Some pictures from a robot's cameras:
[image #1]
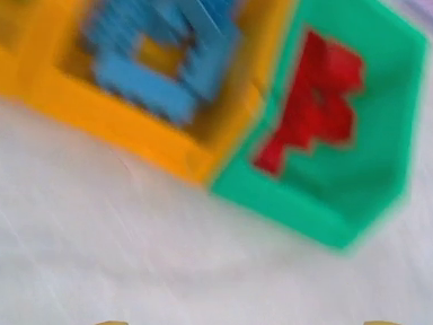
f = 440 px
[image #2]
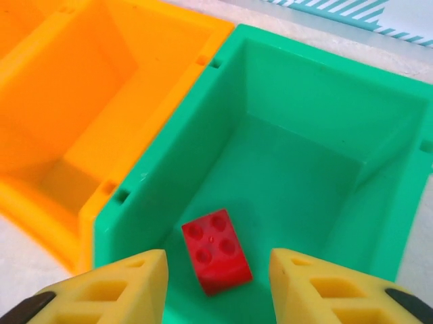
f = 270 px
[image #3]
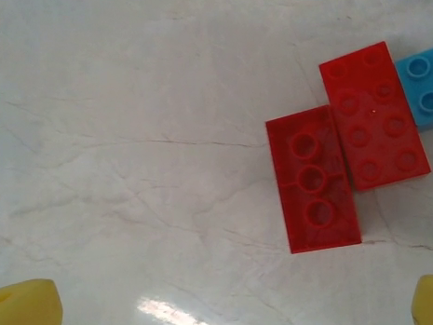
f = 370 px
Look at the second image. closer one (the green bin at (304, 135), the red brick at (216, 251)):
The red brick
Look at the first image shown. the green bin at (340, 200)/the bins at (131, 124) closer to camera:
The bins
